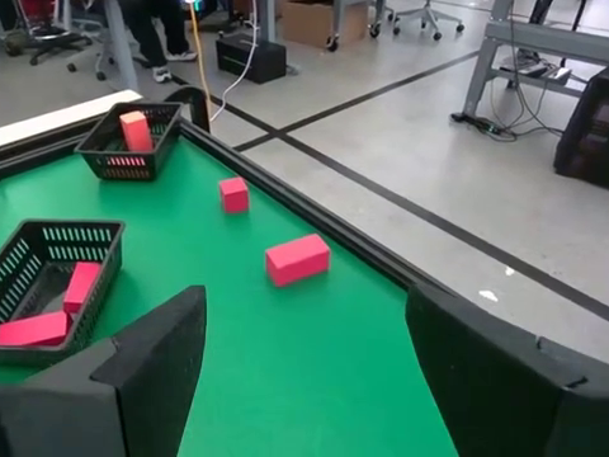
is the red bar too wide for a gripper opening of 1.9 cm? Answer yes or no.

yes

Tell me the move, in the camera's own directions (left/right, up/down, forward/back), that brings the red cube at x=234, y=192 to where the red bar at x=296, y=259 is. Round it.

7 cm to the right, 8 cm down and 9 cm back

